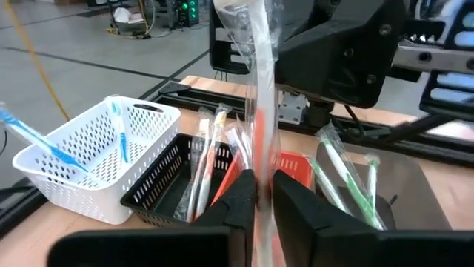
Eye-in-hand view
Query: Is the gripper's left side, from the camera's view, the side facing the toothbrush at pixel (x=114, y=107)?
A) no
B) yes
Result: B) yes
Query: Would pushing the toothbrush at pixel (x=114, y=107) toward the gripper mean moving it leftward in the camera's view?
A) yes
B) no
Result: B) no
